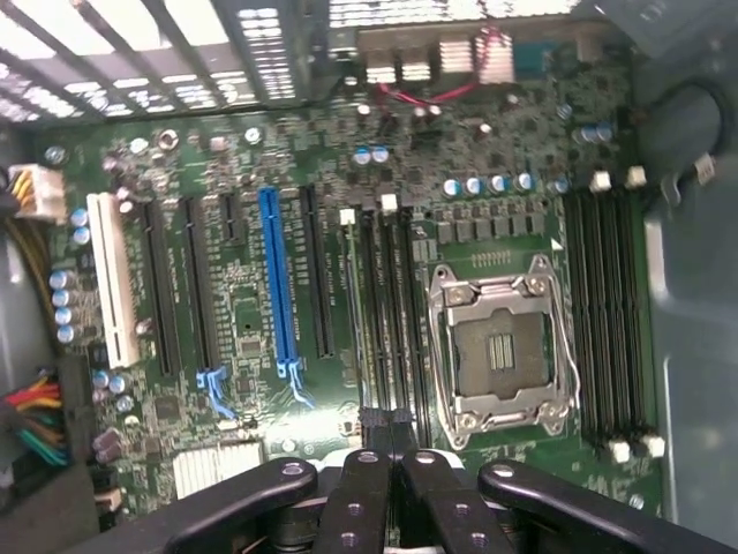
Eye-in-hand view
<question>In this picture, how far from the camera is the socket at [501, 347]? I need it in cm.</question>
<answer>Its depth is about 25.2 cm.</answer>
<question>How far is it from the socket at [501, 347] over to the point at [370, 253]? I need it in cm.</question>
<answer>approx 9.0 cm</answer>
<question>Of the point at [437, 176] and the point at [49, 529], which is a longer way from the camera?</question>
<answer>The point at [437, 176] is the farther one.</answer>
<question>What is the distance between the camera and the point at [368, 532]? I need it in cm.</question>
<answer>7.5 cm.</answer>
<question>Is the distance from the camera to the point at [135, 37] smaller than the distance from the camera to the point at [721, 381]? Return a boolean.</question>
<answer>true</answer>
